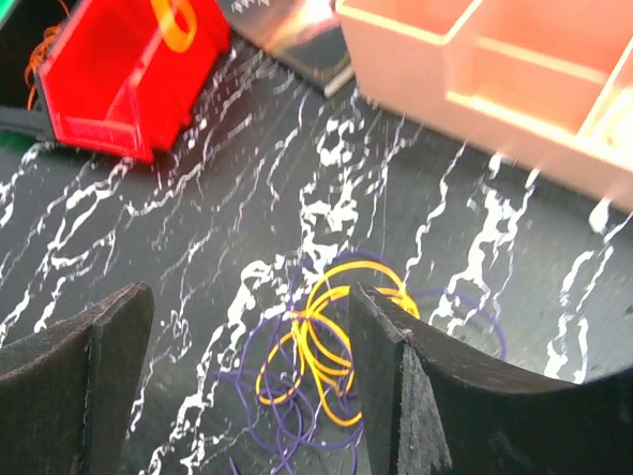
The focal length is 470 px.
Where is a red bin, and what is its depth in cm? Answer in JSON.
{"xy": [154, 75], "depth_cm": 38.1}
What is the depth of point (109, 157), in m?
0.458
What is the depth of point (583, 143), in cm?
25.7
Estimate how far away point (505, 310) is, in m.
0.275
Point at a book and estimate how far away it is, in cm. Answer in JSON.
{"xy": [277, 8], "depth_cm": 44.5}
